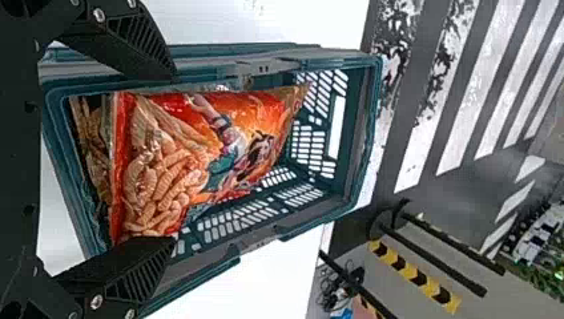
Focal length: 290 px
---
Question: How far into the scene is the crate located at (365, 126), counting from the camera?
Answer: 1.1 feet

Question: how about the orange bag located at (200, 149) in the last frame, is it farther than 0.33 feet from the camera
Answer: Yes

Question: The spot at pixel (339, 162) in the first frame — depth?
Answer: 1.3 feet

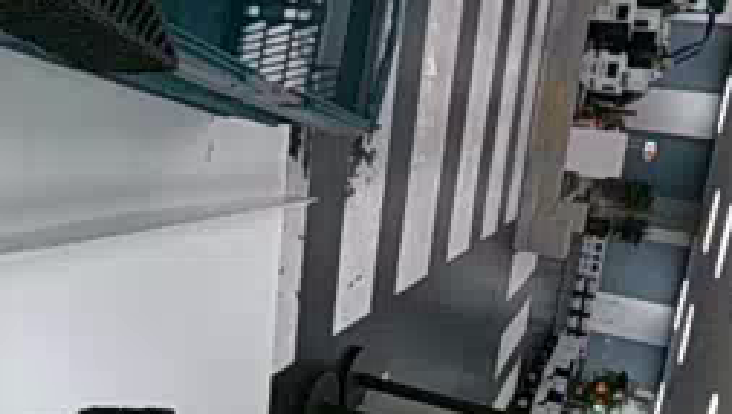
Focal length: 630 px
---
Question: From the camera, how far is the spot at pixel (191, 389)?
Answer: 2.1 feet

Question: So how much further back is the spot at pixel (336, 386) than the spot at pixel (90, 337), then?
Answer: 7.5 feet

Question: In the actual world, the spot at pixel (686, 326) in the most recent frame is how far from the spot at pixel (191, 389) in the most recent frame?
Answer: 42.6 feet

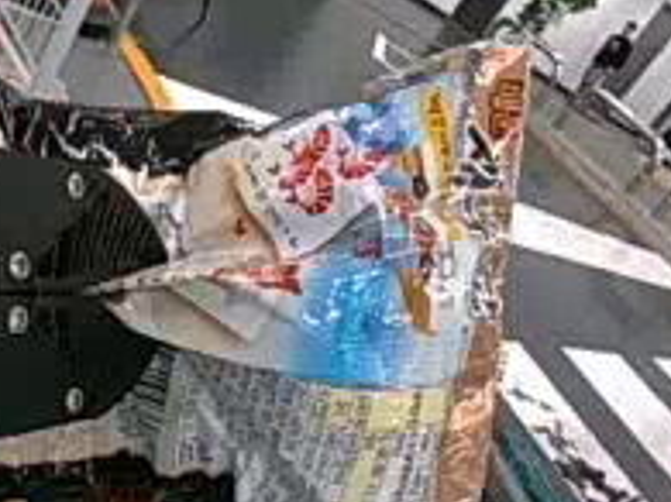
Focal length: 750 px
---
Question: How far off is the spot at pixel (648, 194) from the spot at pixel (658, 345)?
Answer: 11.8 feet

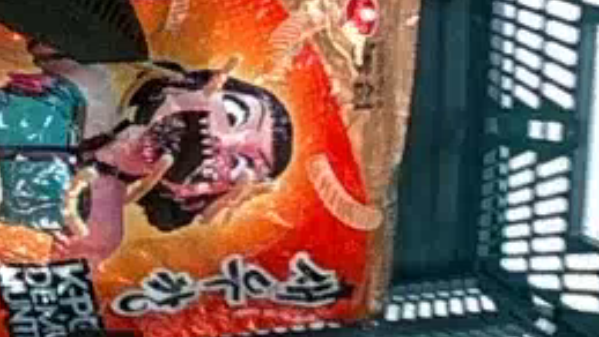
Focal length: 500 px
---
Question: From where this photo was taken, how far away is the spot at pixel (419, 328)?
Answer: 0.8 feet

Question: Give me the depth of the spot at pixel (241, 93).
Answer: 0.7 feet

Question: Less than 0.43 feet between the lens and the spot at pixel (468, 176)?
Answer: No

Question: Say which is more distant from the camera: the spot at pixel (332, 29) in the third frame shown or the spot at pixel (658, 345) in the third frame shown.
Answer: The spot at pixel (332, 29) in the third frame shown

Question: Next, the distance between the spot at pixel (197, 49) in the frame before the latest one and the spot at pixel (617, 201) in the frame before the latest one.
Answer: 13.9 feet

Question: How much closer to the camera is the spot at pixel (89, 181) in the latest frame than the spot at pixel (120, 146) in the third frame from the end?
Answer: 1.0 feet

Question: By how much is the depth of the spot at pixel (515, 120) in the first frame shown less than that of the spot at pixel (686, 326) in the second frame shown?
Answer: 25.8 feet

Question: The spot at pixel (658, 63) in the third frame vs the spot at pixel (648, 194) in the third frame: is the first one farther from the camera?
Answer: Yes

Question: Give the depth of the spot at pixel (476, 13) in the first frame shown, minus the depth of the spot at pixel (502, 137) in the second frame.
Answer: -9.9 feet

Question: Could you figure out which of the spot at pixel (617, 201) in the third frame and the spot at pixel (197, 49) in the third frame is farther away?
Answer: The spot at pixel (617, 201) in the third frame

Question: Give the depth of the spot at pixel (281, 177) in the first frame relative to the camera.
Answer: 1.5 feet

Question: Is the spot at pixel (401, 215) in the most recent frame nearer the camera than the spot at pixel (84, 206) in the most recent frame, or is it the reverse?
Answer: The spot at pixel (84, 206) in the most recent frame

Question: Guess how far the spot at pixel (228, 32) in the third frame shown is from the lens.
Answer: 15.4 feet

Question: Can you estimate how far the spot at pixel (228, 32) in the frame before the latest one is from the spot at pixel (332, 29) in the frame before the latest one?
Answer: 6.5 feet

